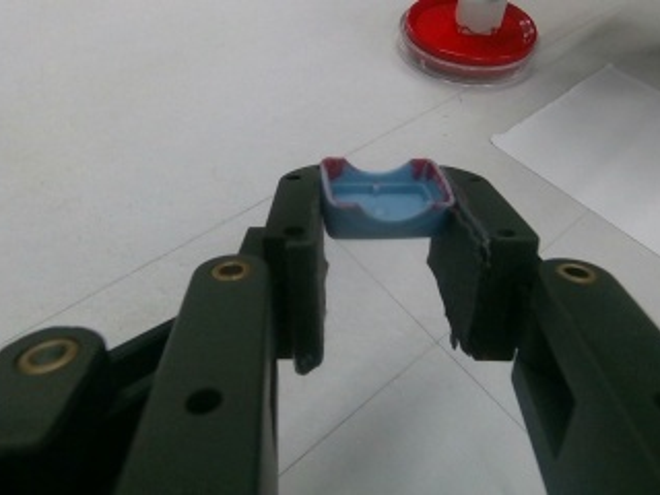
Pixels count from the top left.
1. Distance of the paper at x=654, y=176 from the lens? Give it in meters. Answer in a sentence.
The paper at x=654, y=176 is at a depth of 0.204 meters.
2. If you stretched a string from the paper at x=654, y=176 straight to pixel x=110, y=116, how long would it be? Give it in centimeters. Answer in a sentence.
The direct distance between the paper at x=654, y=176 and pixel x=110, y=116 works out to 26.6 centimeters.
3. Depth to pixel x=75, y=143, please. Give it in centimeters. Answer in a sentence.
Pixel x=75, y=143 appears at a camera distance of 21.5 centimeters.
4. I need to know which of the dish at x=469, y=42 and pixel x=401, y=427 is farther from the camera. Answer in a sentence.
In terms of distance to the camera, between the dish at x=469, y=42 and pixel x=401, y=427 the larger belongs to the dish at x=469, y=42.
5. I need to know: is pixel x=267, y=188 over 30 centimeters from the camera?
no
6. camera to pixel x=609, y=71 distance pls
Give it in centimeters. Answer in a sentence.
In this image, the depth of pixel x=609, y=71 is roughly 25.4 centimeters.
